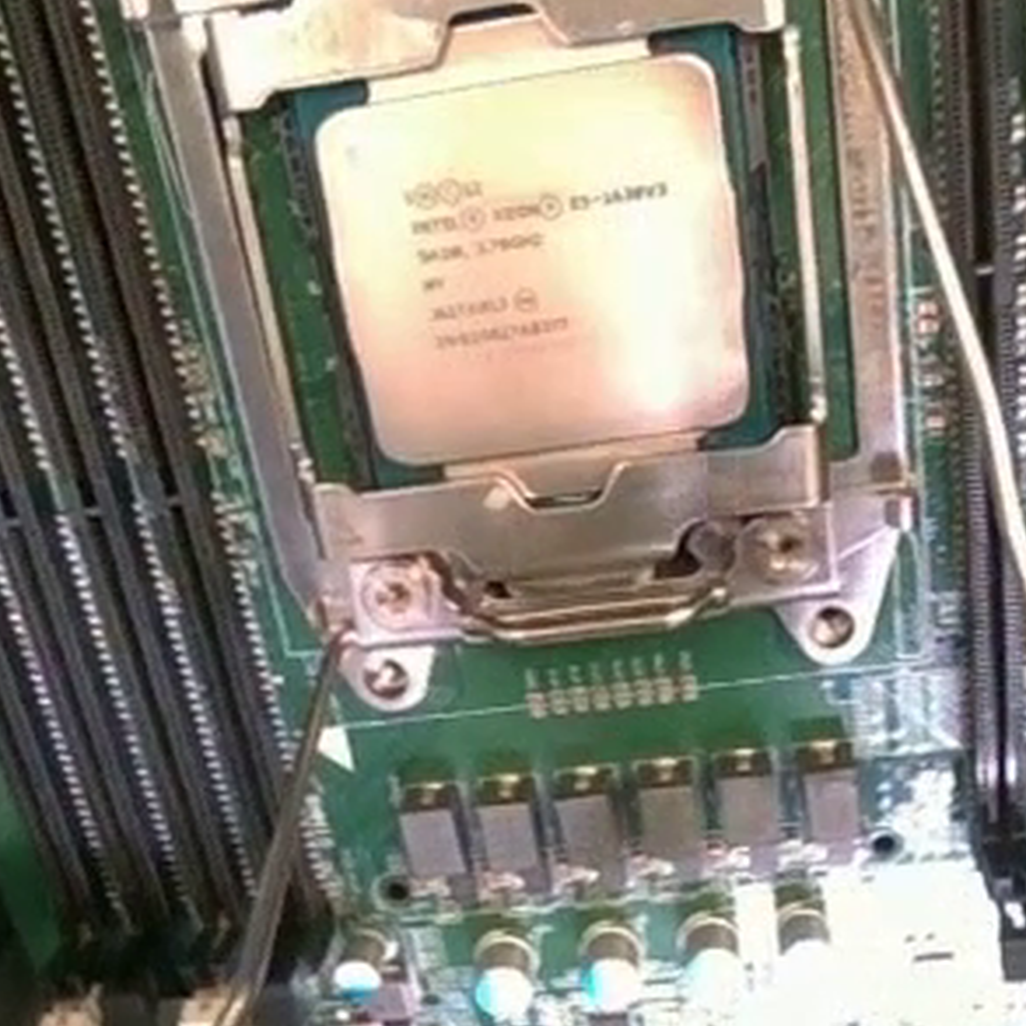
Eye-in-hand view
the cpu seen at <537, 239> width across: 1.7 inches
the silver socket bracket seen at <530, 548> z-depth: 6.4 inches
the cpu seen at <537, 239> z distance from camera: 5.8 inches
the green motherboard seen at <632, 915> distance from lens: 7.6 inches
